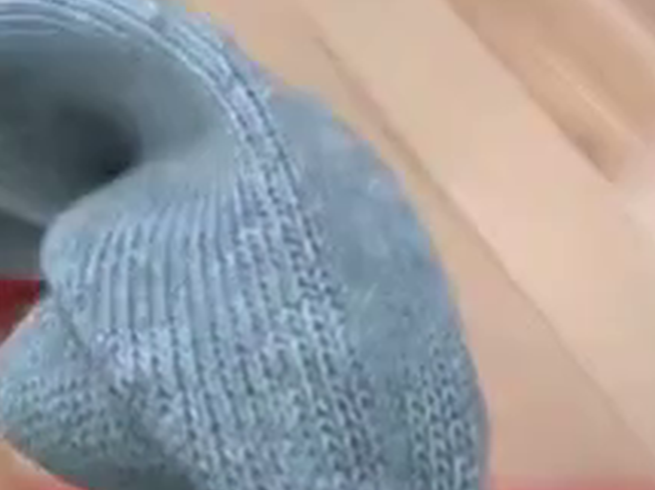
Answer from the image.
Estimate how far from the lens the point at (650, 375) is. Round it. Answer in a sentence.
It's 32 centimeters away.
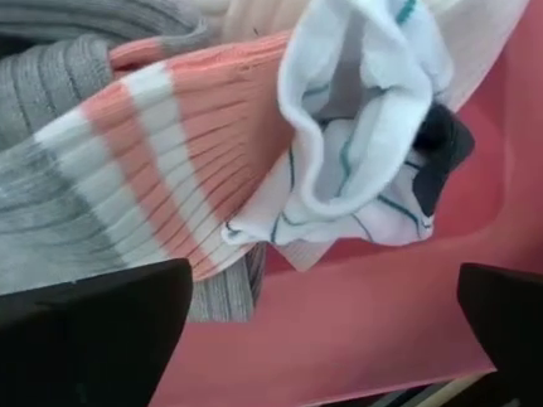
Estimate how far from the lens the point at (299, 115) is. Round it. Answer in a sentence.
It's 10 centimeters away.
